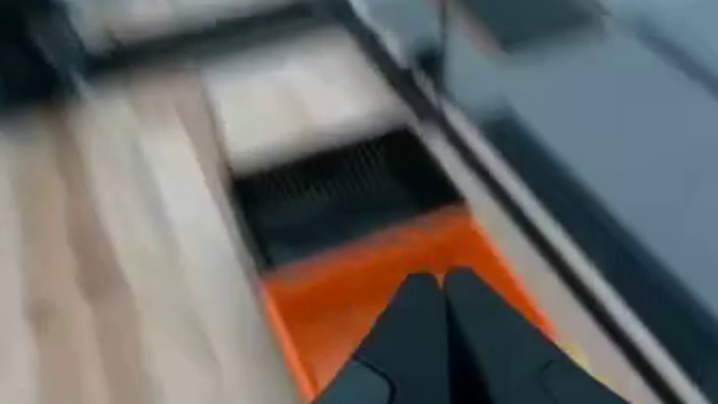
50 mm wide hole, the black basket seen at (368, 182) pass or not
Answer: Nope
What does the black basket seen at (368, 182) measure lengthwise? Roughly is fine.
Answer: Roughly 157 mm
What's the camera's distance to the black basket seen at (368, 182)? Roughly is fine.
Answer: Roughly 584 mm
